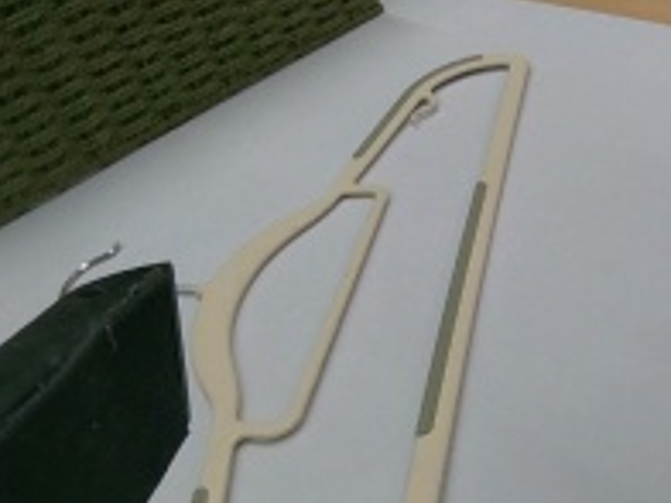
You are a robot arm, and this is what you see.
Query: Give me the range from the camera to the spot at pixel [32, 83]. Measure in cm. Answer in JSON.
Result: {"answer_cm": 43.0}
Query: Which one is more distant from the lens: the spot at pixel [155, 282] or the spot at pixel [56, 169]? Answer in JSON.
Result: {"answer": "spot at pixel [56, 169]"}
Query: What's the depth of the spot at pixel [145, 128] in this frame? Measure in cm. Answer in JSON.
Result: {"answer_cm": 47.7}
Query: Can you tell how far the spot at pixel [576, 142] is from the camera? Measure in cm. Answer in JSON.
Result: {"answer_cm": 36.9}
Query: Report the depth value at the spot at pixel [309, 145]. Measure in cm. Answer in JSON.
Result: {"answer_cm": 43.4}
